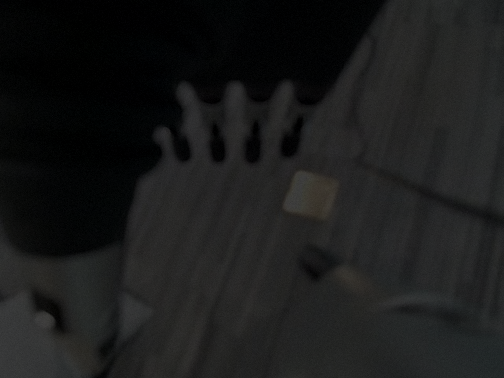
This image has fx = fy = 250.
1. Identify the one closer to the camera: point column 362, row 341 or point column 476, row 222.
Looking at point column 362, row 341 and point column 476, row 222, what sits nearer the lens is point column 362, row 341.
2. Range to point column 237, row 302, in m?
Point column 237, row 302 has a depth from the camera of 0.555 metres.
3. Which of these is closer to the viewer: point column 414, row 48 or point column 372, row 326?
Measured from the camera, the closer of point column 414, row 48 and point column 372, row 326 is point column 372, row 326.
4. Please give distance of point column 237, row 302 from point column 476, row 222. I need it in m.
The distance separating point column 237, row 302 and point column 476, row 222 is roughly 0.485 metres.
